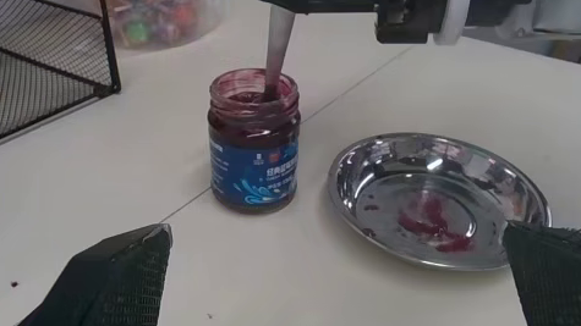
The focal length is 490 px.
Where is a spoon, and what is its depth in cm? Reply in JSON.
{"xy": [273, 45], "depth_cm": 29.3}
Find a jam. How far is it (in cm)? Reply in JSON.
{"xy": [253, 138], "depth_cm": 28.7}
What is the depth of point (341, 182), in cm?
32.6
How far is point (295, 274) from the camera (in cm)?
28.6
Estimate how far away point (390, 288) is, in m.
0.279
